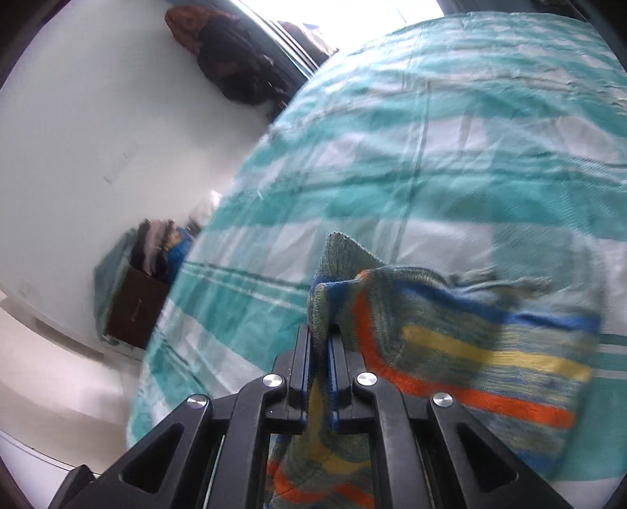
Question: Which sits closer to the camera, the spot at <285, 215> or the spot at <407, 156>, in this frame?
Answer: spot at <407, 156>

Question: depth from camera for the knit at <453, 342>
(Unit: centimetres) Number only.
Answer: 11.2

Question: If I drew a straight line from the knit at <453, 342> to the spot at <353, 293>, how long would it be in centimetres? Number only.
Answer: 6.4

